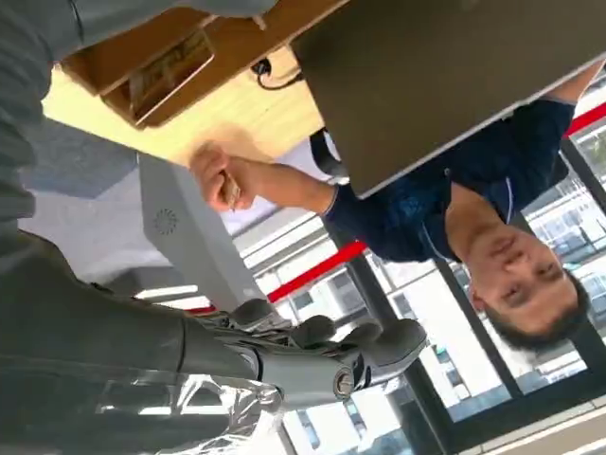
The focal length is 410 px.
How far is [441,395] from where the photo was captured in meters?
3.316

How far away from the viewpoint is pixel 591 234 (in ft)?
9.612

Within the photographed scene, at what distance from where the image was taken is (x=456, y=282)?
3351 mm

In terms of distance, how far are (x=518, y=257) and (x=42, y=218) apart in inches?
82.80

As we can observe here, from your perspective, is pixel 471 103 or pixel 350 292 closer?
pixel 471 103

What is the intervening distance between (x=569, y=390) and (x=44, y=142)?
3.494 metres

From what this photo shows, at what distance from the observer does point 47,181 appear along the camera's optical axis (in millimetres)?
1746

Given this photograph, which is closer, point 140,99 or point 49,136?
point 140,99

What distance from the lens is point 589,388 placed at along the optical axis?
2818 mm

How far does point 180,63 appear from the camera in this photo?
0.709ft

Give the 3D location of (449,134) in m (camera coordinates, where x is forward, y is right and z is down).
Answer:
(0.289, 0.104, -0.066)

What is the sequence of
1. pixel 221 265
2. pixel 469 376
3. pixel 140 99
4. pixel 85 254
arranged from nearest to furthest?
pixel 140 99, pixel 221 265, pixel 85 254, pixel 469 376

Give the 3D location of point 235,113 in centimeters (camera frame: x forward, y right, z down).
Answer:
(54.8, -9.0, -15.2)

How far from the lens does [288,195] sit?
0.750 metres

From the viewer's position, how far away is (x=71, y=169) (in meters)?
1.745

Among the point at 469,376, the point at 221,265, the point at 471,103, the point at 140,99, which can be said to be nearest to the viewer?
the point at 140,99

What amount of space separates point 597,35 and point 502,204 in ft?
1.703

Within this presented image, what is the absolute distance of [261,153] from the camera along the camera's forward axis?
2.285ft

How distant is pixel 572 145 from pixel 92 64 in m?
3.566

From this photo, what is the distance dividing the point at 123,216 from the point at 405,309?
7.706ft

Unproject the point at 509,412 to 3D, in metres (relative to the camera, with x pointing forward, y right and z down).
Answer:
(2.990, 1.548, 1.385)
